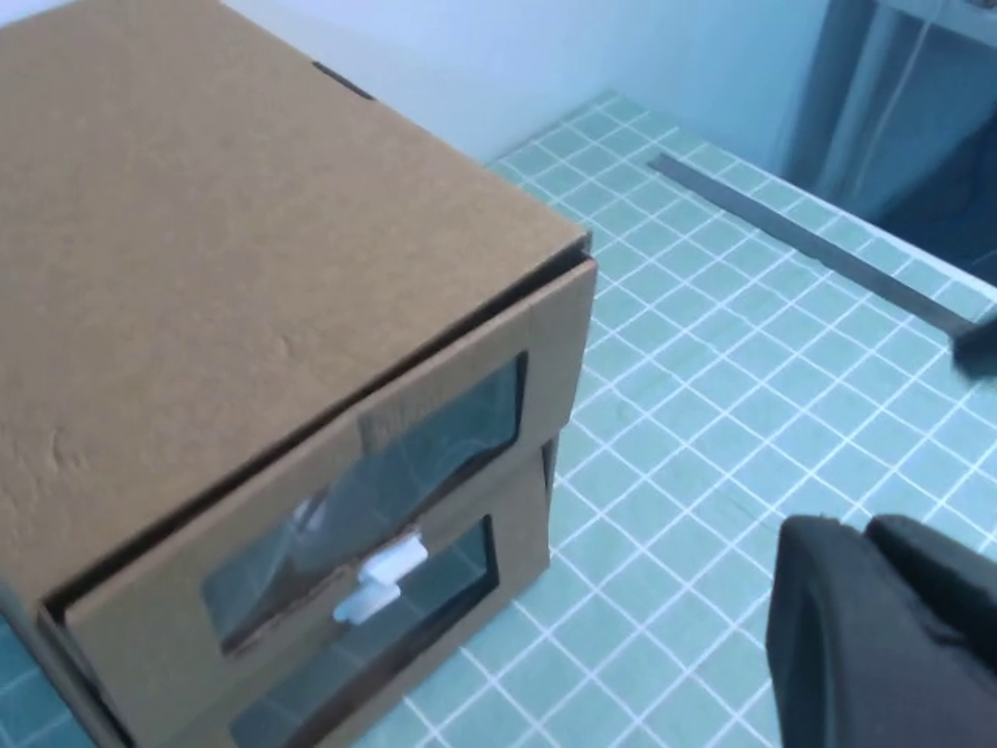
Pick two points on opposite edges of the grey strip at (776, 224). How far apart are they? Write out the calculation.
Real span ≈ 34.3 cm
Edge pixels: (656, 157), (968, 333)
Span in the image = sqrt((968 - 656)^2 + (333 - 157)^2) = 358 px
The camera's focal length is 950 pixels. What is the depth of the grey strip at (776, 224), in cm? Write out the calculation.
Depth = focal length * real span / span in the image = 950 * 34.3 / 358 = 91.0 cm
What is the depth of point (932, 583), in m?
0.097
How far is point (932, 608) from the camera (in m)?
0.094
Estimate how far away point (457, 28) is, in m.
0.861
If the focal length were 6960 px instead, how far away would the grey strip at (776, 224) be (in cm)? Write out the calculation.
Depth = focal length * real span / span in the image = 6960 * 34.3 / 358 = 666.8 cm
